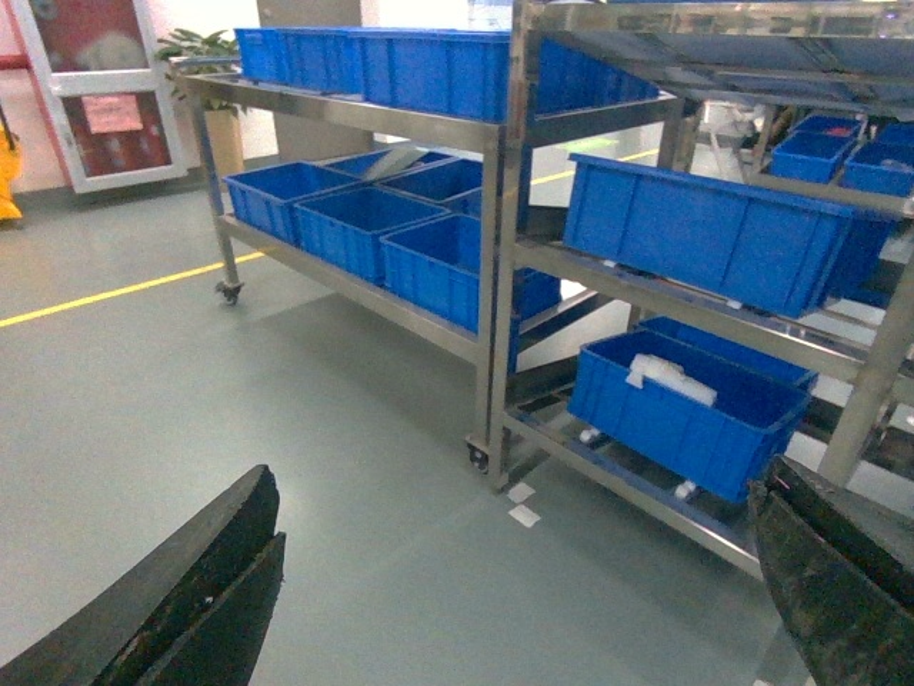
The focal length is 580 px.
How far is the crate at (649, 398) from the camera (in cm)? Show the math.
True size ≈ 43.0 cm
Edge pixels: (578, 370), (780, 451)
Apparent size = √((780 − 578)² + (451 − 370)²) = 218 px
Depth = focal length × true size ÷ apparent size = 580 × 43.0 ÷ 218 = 114.4 cm
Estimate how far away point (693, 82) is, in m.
1.235
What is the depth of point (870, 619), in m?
0.073
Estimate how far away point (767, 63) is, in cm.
91.7
